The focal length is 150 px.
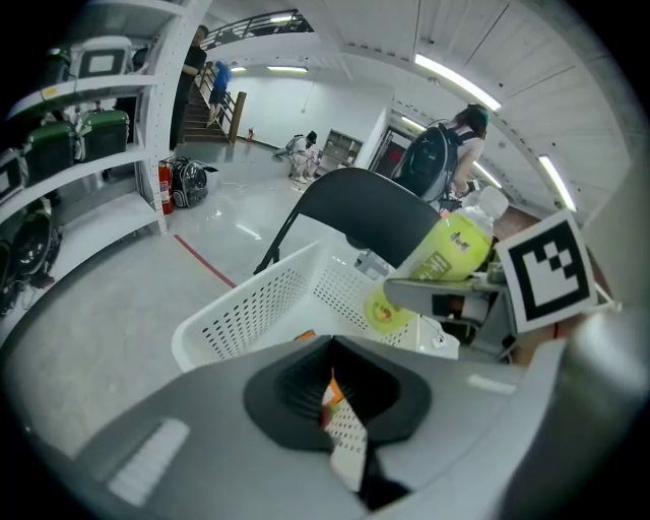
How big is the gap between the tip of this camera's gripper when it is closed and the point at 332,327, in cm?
33.1

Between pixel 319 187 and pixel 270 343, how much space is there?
1.345ft

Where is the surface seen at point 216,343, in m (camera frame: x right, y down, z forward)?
(-0.158, 0.118, 0.170)

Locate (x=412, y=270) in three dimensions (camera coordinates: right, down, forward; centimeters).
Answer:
(9.0, 1.2, 15.5)

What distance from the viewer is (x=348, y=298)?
0.405 m

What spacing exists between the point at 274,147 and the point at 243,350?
489.4 cm

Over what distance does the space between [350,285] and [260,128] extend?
5.287 meters

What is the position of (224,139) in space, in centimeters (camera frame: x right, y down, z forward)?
(-245.4, -281.5, 261.7)

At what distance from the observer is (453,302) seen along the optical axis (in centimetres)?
10.6

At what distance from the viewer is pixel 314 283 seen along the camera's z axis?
1.418ft

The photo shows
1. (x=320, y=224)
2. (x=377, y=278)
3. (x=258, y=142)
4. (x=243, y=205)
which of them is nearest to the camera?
(x=377, y=278)

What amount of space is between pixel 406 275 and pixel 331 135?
4229 mm

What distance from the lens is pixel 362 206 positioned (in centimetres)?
37.8

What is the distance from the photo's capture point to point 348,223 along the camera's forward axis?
0.393m

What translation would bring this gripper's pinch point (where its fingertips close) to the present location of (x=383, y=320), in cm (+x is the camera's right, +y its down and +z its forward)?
(6.1, 2.5, 7.4)

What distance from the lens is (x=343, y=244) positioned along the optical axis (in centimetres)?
35.9

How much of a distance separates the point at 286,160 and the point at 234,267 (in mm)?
2864

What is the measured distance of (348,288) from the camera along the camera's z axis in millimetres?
392

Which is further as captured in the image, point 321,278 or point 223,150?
point 223,150

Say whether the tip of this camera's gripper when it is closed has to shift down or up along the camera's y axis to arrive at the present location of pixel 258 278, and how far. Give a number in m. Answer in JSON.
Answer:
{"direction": "up", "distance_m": 0.027}

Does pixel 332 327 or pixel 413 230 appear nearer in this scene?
pixel 413 230

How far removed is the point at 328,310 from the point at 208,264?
872mm

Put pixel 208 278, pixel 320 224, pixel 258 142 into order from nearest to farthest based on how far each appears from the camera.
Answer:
1. pixel 320 224
2. pixel 208 278
3. pixel 258 142

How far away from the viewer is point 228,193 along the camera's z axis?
1492 millimetres

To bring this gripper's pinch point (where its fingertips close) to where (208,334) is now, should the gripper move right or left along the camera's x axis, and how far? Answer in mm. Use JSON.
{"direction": "left", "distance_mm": 156}

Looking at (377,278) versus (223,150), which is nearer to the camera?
(377,278)

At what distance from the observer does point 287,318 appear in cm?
37.7
